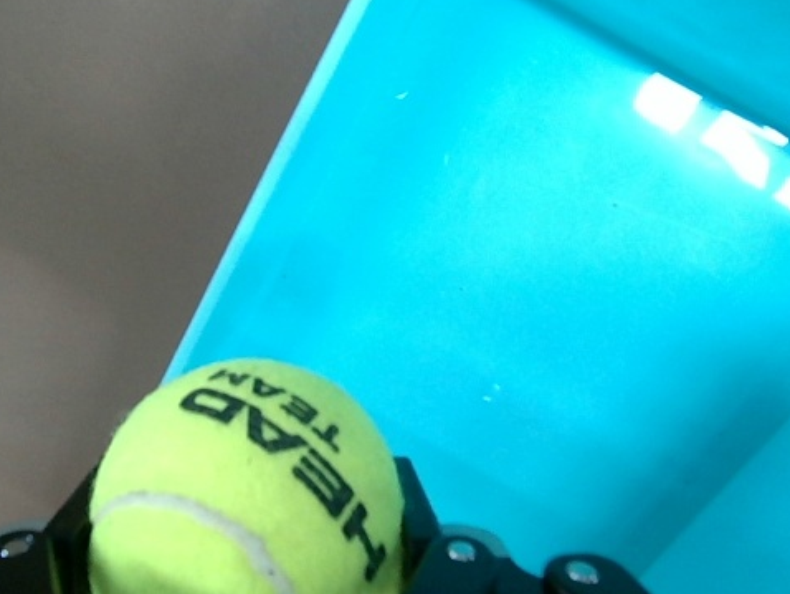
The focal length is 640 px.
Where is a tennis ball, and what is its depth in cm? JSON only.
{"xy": [245, 502], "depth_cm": 10.8}
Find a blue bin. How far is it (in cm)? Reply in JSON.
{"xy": [536, 220], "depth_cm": 26.5}
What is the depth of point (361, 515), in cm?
11.6
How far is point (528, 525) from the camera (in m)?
0.31
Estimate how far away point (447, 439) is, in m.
0.30
